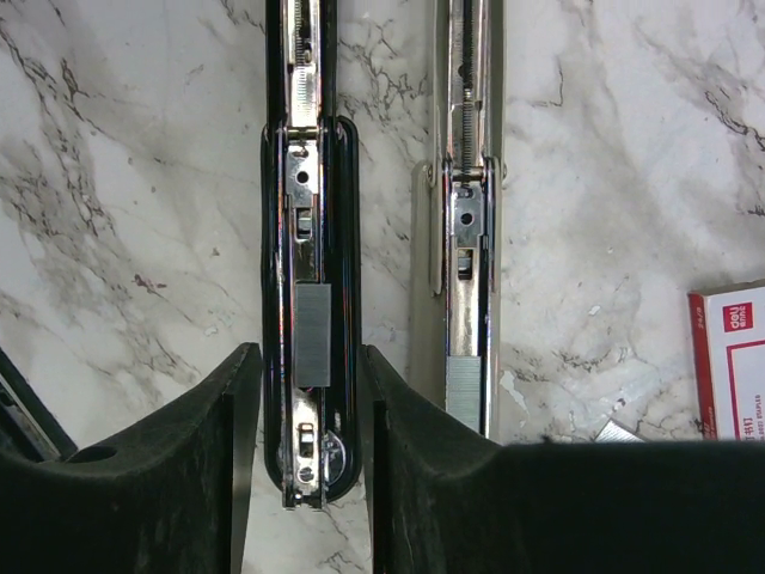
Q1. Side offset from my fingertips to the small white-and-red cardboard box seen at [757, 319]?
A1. From here, 6.3 inches right.

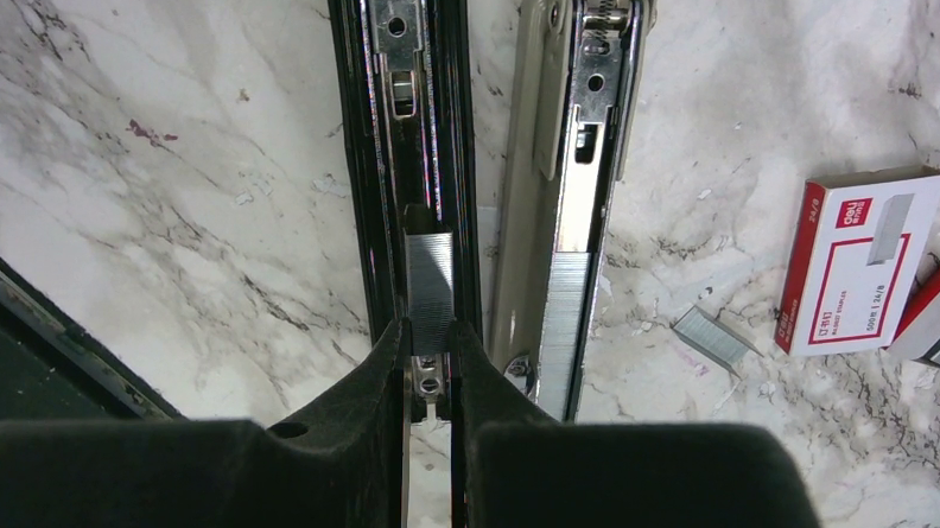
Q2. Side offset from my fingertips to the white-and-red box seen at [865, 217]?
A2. From here, 5.6 inches right.

